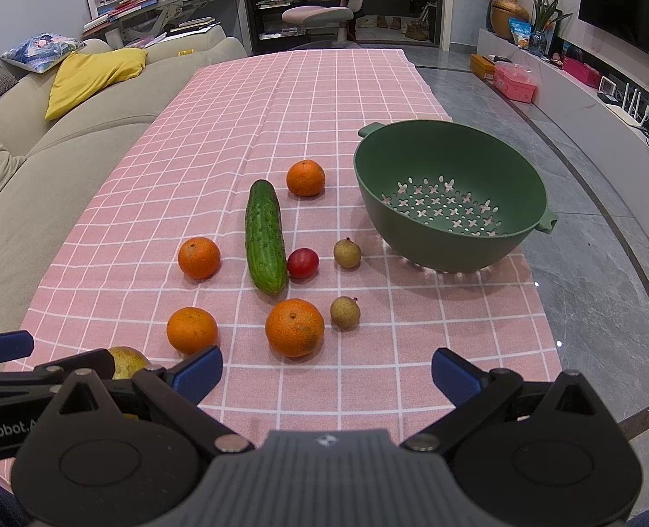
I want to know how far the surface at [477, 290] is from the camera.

29.4cm from the camera.

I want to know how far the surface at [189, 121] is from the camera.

59.1cm from the camera.

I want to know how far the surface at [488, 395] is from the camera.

7.1cm from the camera.

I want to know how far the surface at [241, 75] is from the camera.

76.7cm from the camera.

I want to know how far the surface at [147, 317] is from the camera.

29.7cm from the camera.

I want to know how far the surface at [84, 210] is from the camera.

43.2cm from the camera.

